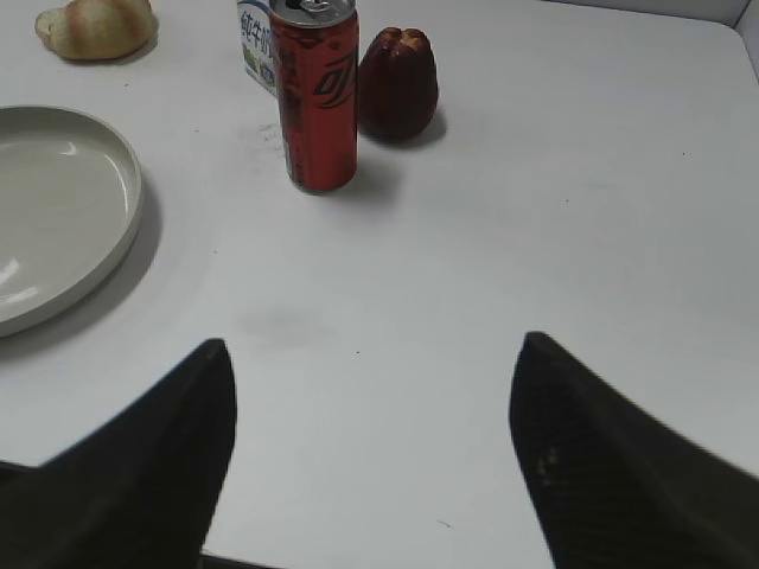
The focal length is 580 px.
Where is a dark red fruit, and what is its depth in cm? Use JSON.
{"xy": [397, 82], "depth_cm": 44.2}
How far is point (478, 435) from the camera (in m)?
0.33
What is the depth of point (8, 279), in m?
0.39
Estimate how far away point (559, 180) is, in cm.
46.0
